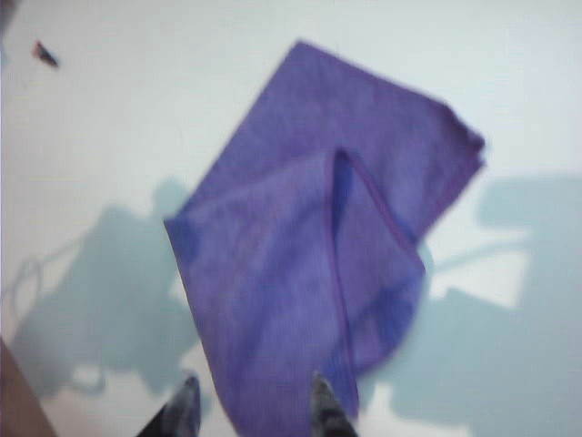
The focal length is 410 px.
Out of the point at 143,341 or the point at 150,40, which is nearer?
the point at 143,341

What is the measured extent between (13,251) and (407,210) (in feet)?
1.198

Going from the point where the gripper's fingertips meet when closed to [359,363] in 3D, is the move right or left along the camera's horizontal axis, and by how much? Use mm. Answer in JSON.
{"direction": "right", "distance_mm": 43}

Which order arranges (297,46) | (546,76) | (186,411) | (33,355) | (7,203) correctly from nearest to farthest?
(186,411) → (546,76) → (297,46) → (33,355) → (7,203)

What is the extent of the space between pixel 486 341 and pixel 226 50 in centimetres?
26.4

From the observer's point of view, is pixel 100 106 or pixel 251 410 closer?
pixel 251 410

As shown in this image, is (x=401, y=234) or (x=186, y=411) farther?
(x=401, y=234)

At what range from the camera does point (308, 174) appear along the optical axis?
234 mm

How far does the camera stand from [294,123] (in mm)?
274

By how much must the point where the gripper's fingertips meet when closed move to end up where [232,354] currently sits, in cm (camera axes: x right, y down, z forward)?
(-2.7, 4.1, 14.0)

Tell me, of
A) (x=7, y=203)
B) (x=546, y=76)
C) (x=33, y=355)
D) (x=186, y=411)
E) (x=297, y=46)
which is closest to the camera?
(x=186, y=411)

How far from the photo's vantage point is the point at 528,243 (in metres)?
0.205

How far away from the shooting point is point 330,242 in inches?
9.45

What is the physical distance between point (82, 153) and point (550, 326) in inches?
14.64

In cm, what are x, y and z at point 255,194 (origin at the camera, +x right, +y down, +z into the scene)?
(-2.5, -1.4, 25.0)

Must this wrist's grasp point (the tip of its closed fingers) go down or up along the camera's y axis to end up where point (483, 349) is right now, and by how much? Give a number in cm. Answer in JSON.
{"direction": "down", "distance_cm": 2.8}

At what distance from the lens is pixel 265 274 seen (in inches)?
9.27

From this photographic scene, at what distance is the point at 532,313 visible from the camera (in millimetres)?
199

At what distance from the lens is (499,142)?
0.719ft

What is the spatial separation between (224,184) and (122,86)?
0.507 ft

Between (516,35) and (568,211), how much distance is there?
0.100 meters

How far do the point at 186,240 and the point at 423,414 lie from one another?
0.559ft

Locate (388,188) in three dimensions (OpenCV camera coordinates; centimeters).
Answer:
(5.3, -1.6, 23.9)

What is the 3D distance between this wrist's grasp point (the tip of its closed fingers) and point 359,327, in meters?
0.143

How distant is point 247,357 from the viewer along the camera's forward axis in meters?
0.234

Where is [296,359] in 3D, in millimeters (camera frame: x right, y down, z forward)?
(0, 78, 227)

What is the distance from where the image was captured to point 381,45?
0.853 feet
